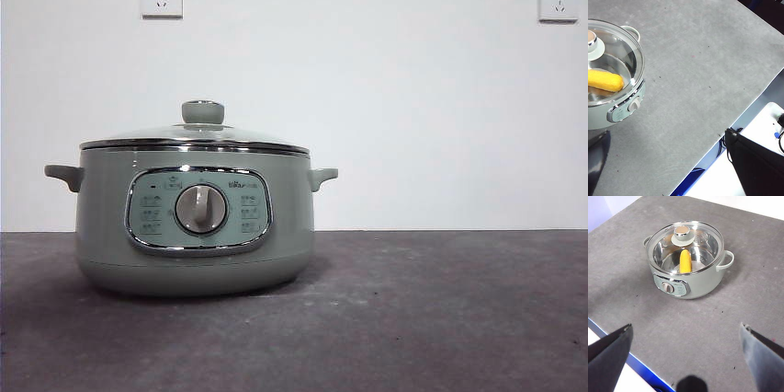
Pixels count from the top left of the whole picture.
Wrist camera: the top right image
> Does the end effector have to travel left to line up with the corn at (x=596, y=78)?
yes
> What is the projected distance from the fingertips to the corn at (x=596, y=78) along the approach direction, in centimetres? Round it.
Approx. 30 cm.
